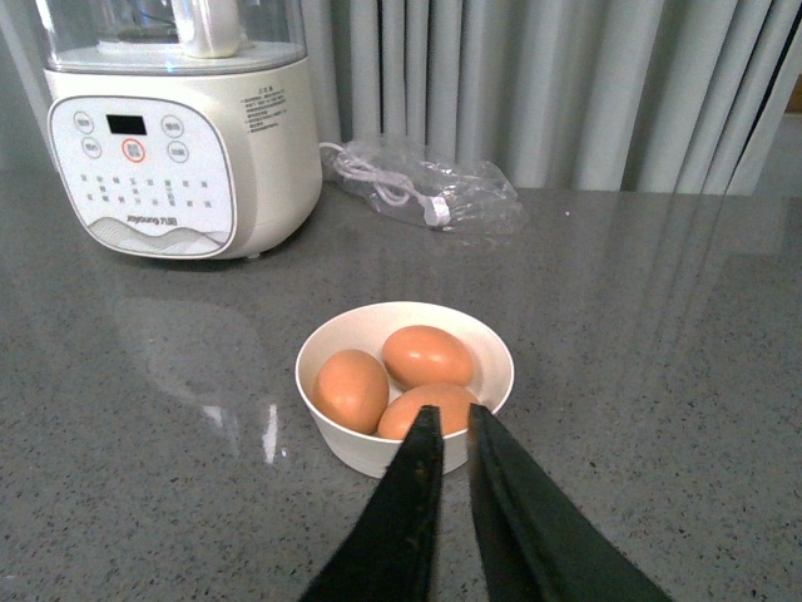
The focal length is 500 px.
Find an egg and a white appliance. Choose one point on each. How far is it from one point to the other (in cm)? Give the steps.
Egg: pixel (419, 354), depth ≈ 29.2 cm
White appliance: pixel (184, 134), depth ≈ 37.4 cm
Gap across the image ≈ 23.5 cm
Depth gap = 37.4 - 29.2 = 8.2 cm
Distance = √(gap across the image² + depth gap²) = √(23.5² + 8.2²) = 24.9 cm
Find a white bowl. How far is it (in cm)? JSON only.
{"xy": [364, 329], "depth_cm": 31.5}
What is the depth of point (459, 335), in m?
0.311
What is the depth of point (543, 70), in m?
0.589
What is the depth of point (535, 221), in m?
0.570
